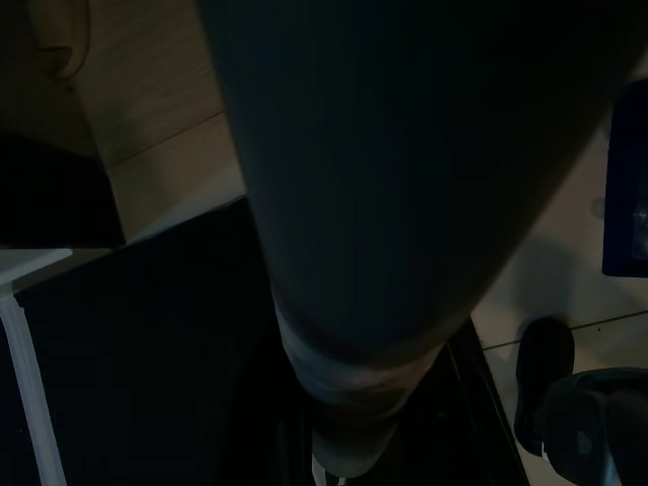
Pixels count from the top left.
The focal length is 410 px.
Compute the depth of point (394, 272) in camera coordinates. No need to be exact.
Answer: approx. 2 inches
If you measured straight from point (329, 20) to point (113, 203) with a ruler, what would you get? No need to be exact.
Answer: approx. 32 inches
Point (329, 20) vs point (113, 203), which is nearer the lens?
Answer: point (329, 20)
depth from camera for point (207, 108)
No need to be exact.
Answer: approx. 28 inches
Let me check the distance from point (394, 272) to point (304, 361). No need to be exact.
Answer: approx. 1 inch
